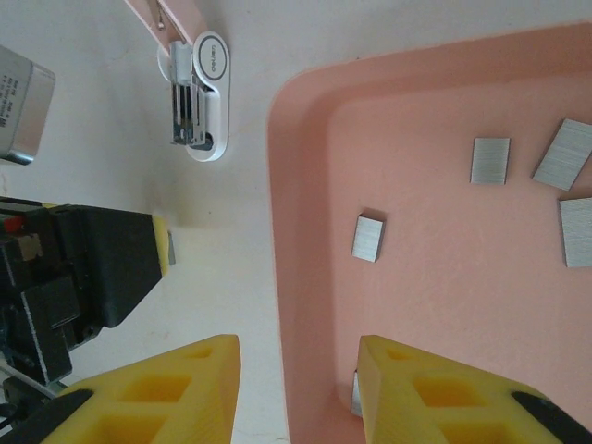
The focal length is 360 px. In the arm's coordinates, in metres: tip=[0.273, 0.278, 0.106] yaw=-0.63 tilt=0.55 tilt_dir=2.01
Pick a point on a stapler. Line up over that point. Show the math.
Stapler: pixel (191, 55)
Spot straight below the gripper: (389, 259)
Offset right in the image ≈ -0.097 m
Offset up in the image ≈ 0.095 m
Image right, in the arm's axes = (cos(yaw), sin(yaw)) = (cos(-0.63), sin(-0.63)) = (0.808, -0.589)
Image up, in the arm's axes = (-sin(yaw), cos(yaw)) = (0.589, 0.808)
Move = offset right · image right + offset up · image up = -0.097 · (0.808, -0.589) + 0.095 · (0.589, 0.808) = (-0.022, 0.134) m
Goal = tip + move = (0.273, 0.278) + (-0.022, 0.134) = (0.251, 0.412) m
Distance to move = √((-0.022)² + 0.134²) = 0.136 m
Lined up already (within 0.02 m)? 0.136 ≥ 0.02, so no
